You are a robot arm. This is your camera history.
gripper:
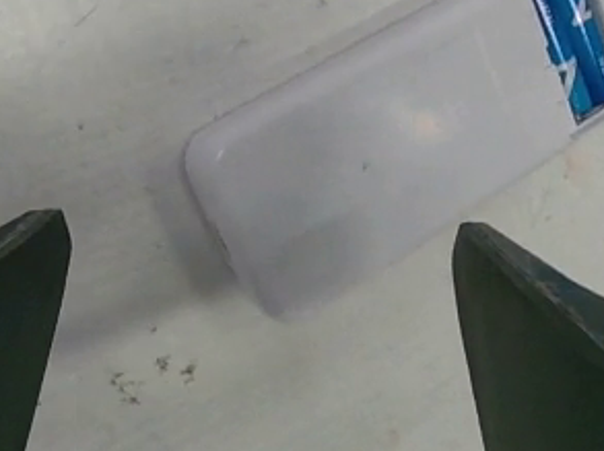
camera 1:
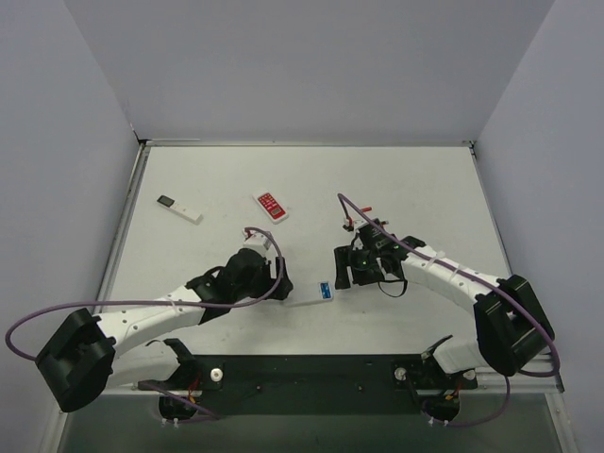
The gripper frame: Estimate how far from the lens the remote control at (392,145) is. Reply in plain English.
Seen from the camera, the remote control at (392,145) lies at a depth of 0.210 meters.
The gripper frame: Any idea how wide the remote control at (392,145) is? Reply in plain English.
A gripper closing on the remote control at (392,145) needs an opening of about 0.054 meters.
